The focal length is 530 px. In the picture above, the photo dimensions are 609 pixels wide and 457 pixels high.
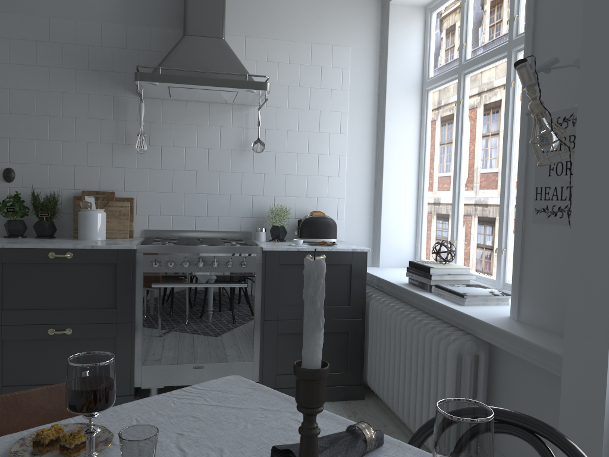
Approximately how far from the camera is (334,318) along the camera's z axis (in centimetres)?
352

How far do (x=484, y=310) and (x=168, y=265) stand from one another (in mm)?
1859

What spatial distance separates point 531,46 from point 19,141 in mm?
3222

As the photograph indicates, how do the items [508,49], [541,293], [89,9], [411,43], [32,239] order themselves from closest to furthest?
[541,293]
[508,49]
[32,239]
[89,9]
[411,43]

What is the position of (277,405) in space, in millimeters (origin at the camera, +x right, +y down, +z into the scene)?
(-66, 431, 1286)

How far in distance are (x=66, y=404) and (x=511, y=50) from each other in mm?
2931

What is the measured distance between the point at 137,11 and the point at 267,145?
130 cm

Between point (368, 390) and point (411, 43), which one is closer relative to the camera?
point (368, 390)

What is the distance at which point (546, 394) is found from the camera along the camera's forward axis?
217 centimetres

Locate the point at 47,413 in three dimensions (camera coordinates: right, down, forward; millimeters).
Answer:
(-698, 502, 1434)

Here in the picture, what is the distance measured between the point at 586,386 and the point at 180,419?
1246mm

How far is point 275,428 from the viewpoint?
116 centimetres

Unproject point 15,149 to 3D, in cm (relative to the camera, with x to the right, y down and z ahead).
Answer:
(-198, -54, 360)

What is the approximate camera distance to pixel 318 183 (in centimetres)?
407

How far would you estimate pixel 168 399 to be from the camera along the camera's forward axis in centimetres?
130

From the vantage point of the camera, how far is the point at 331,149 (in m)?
4.08

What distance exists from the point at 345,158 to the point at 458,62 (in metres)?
1.07

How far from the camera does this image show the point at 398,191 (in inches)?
163

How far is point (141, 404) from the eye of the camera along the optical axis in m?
1.26

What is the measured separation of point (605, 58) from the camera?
1593mm

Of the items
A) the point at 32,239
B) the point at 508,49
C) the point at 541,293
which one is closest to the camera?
the point at 541,293

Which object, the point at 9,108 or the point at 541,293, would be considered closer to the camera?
the point at 541,293

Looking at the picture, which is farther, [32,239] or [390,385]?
[32,239]
